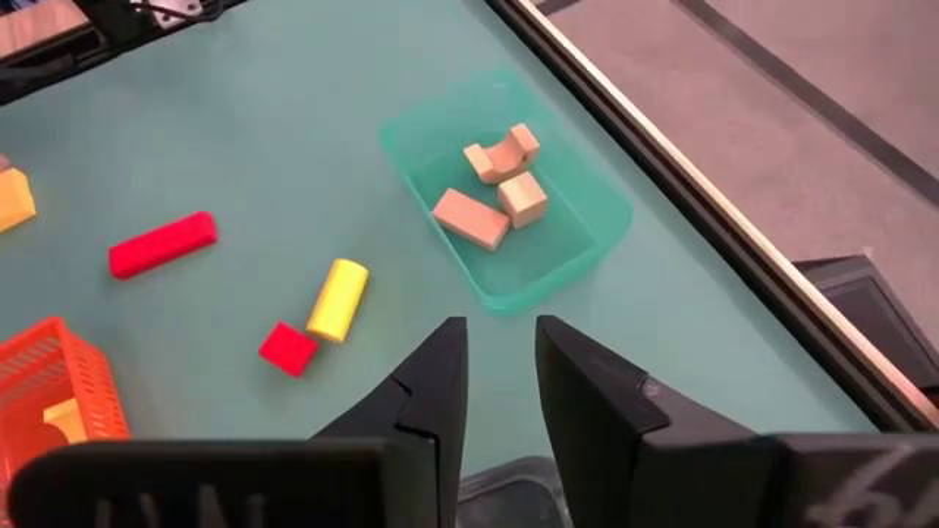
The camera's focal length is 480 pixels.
- To tow the red block at pixel 141,254 further from the centre of the photo, which side of it should the rope be tied to, right or left?
A. left
B. right
- A. left
- If a wiper moved rightward across the whole photo, which would it pass later, the red block at pixel 141,254 or the yellow block at pixel 338,302?
A. the red block
B. the yellow block
- B. the yellow block
